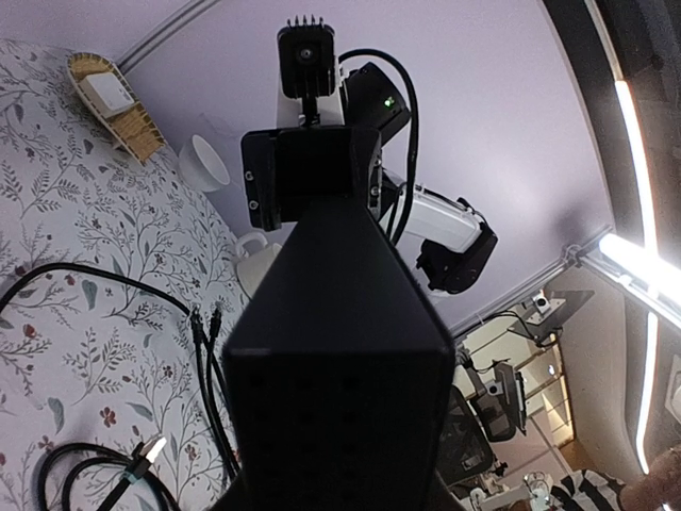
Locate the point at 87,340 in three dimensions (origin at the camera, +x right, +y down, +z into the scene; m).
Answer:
(-0.218, 0.078, 0.260)

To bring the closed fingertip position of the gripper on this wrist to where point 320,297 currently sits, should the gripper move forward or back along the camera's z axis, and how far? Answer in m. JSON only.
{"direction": "back", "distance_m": 0.043}

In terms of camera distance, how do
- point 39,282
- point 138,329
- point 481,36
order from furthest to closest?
point 481,36 > point 138,329 > point 39,282

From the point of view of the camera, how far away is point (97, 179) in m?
0.385

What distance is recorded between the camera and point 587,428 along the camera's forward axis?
12.856 ft

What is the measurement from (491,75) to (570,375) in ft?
15.789

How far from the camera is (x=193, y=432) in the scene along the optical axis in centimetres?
31.6

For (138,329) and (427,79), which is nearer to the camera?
(138,329)

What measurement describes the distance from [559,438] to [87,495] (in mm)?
5903

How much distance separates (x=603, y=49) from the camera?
4.970 ft

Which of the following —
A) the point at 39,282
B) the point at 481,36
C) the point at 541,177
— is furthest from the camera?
the point at 541,177

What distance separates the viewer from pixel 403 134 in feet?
2.517

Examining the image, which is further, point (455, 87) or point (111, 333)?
point (455, 87)

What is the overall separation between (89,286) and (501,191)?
87.9cm

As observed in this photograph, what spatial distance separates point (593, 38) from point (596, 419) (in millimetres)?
4530

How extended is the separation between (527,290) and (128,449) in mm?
1004

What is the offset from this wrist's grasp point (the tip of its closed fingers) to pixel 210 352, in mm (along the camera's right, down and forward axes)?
(-160, 77, 333)

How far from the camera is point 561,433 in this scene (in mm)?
4174

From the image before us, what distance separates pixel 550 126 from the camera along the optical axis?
2.615ft

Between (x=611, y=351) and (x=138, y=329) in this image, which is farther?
(x=611, y=351)

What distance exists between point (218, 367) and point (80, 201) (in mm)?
261

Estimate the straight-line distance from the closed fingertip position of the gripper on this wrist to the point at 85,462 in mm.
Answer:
227

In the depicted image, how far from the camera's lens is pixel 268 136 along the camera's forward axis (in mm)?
226

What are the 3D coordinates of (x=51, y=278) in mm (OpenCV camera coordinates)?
(-252, 24, 252)

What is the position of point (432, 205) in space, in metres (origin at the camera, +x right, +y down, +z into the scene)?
(0.120, -0.056, 0.446)

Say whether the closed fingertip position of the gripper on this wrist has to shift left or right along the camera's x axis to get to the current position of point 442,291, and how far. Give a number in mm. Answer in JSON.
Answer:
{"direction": "right", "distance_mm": 167}

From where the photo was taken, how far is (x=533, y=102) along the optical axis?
771 mm
